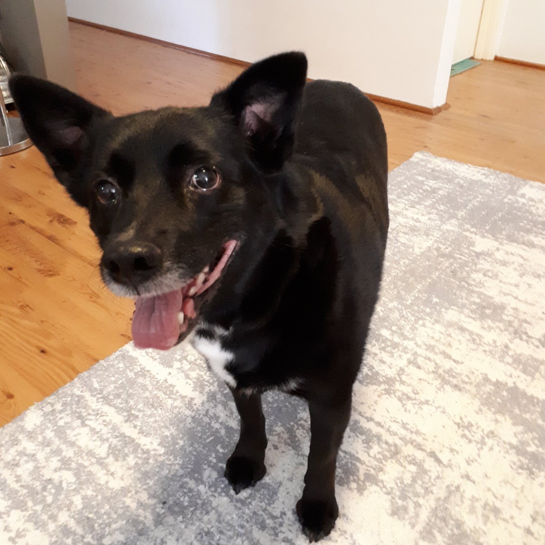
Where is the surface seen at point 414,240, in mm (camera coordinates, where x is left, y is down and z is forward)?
(-582, -133, 1978)

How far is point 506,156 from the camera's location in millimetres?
2752

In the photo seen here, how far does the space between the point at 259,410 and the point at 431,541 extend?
0.47m

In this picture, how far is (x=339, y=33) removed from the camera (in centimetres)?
348

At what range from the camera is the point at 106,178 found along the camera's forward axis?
2.89 ft

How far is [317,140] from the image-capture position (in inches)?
50.1

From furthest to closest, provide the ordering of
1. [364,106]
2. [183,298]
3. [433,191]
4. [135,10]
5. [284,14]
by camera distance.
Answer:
[135,10] → [284,14] → [433,191] → [364,106] → [183,298]

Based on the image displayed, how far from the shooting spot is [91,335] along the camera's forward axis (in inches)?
62.7

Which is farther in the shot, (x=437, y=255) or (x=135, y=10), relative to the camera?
(x=135, y=10)

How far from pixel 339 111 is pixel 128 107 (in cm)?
231

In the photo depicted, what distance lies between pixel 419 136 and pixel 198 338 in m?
2.42

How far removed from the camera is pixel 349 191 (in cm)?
119

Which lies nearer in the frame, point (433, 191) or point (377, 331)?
point (377, 331)

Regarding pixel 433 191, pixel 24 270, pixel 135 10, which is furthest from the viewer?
pixel 135 10

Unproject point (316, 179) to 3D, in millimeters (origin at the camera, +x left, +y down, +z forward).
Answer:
(-100, -210, 1086)

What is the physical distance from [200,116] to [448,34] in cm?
278

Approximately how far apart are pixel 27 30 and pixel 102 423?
2.81 m

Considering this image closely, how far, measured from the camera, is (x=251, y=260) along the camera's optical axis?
0.90 metres

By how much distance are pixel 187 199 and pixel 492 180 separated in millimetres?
2041

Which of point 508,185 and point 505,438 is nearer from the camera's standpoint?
point 505,438

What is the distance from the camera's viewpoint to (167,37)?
4.78 metres

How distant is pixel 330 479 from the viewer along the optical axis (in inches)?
43.6

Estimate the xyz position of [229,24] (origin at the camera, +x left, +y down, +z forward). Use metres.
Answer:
(0.37, -2.13, 4.14)
